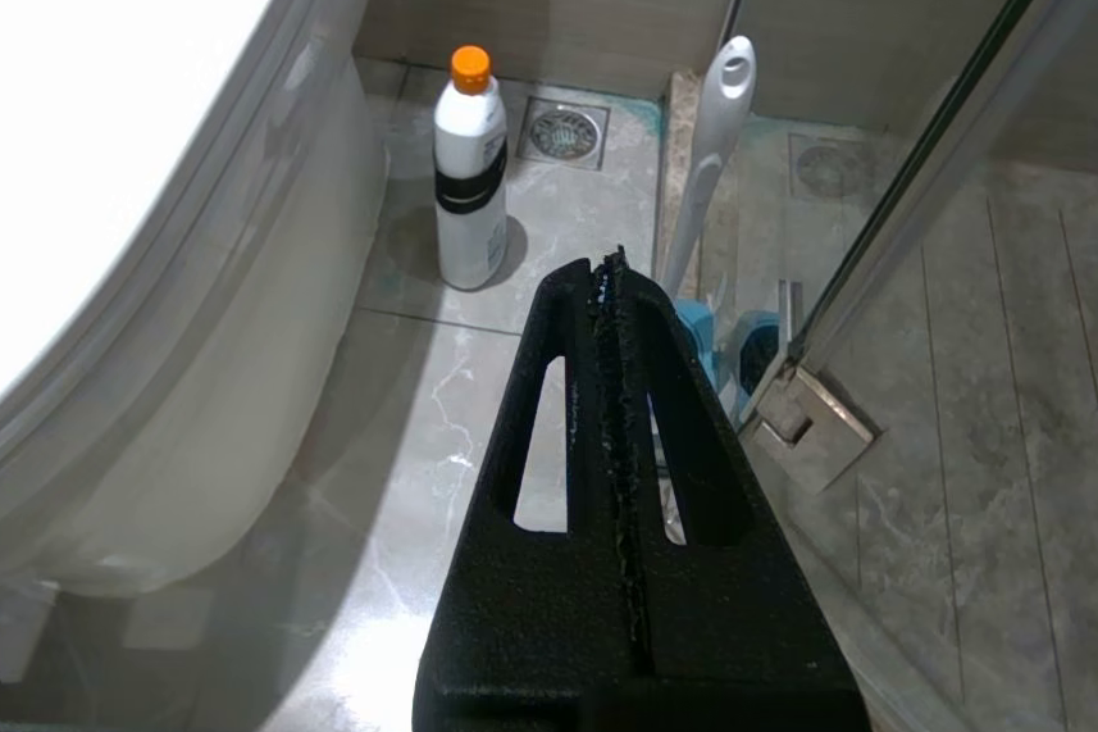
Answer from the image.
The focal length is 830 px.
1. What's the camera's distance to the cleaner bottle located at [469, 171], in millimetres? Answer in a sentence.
Looking through the camera, the cleaner bottle located at [469, 171] is about 680 mm away.
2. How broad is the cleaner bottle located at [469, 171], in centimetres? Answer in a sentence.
The true width of the cleaner bottle located at [469, 171] is 6.2 cm.
